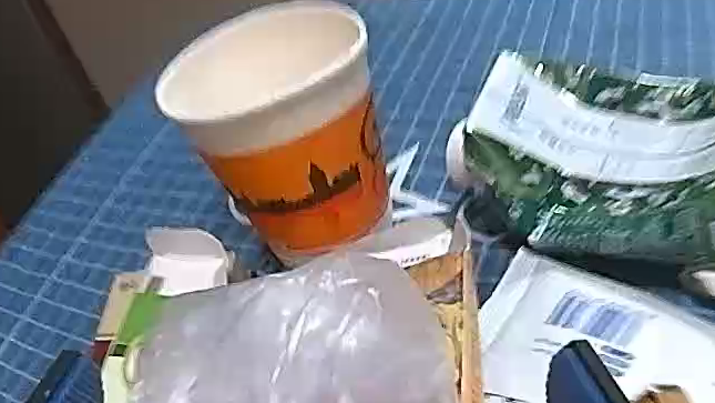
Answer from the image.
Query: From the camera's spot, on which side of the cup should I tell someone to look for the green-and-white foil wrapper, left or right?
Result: right
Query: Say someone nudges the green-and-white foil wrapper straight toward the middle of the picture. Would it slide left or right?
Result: left
